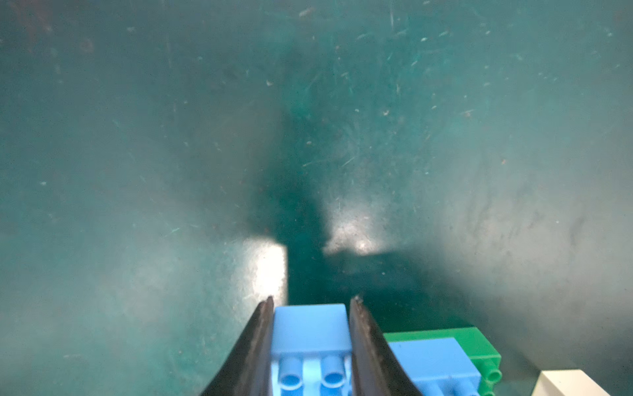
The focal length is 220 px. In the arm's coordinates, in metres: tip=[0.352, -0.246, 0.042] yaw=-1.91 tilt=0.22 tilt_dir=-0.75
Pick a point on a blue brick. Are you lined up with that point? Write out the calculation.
Blue brick: at (311, 348)
Going straight down, the gripper lands at: (314, 318)
Offset right in the picture: about -0.002 m
Offset up in the picture: about 0.002 m
Picture right, in the arm's axes = (cos(yaw), sin(yaw)) = (cos(-1.91), sin(-1.91)) = (-0.333, -0.943)
Picture up, in the arm's axes = (-sin(yaw), cos(yaw)) = (0.943, -0.333)
Move = offset right * picture right + offset up * picture up = -0.002 * (-0.333, -0.943) + 0.002 * (0.943, -0.333) = (0.003, 0.001) m
New position = tip + move = (0.352, -0.246) + (0.003, 0.001) = (0.355, -0.245) m
Length of the move = sqrt(0.003^2 + 0.001^2) = 0.003 m
Lined up (within 0.02 m)? 0.003 < 0.02, so yes
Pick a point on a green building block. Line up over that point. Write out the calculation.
Green building block: at (484, 356)
Going straight down, the gripper lands at: (314, 318)
Offset right in the picture: about 0.094 m
Offset up in the picture: about -0.039 m
Picture right, in the arm's axes = (cos(yaw), sin(yaw)) = (cos(-1.91), sin(-1.91)) = (-0.333, -0.943)
Picture up, in the arm's axes = (-sin(yaw), cos(yaw)) = (0.943, -0.333)
Move = offset right * picture right + offset up * picture up = 0.094 * (-0.333, -0.943) + (-0.039) * (0.943, -0.333) = (-0.068, -0.076) m
New position = tip + move = (0.352, -0.246) + (-0.068, -0.076) = (0.284, -0.322) m
Length of the move = sqrt((-0.068)^2 + (-0.076)^2) = 0.102 m
Lined up already (within 0.02 m)? 0.102 >= 0.02, so no
